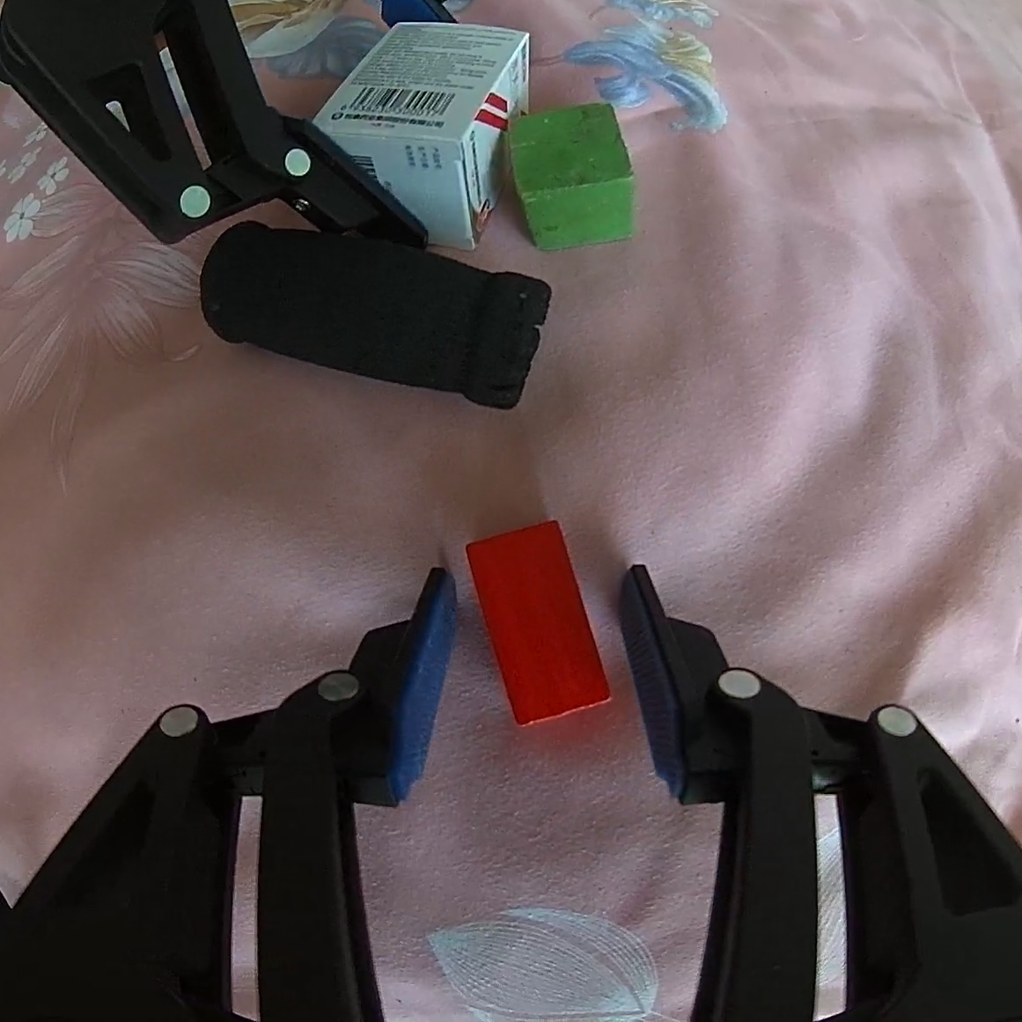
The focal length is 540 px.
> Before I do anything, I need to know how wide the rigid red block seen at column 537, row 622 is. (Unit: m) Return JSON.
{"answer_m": 0.02}
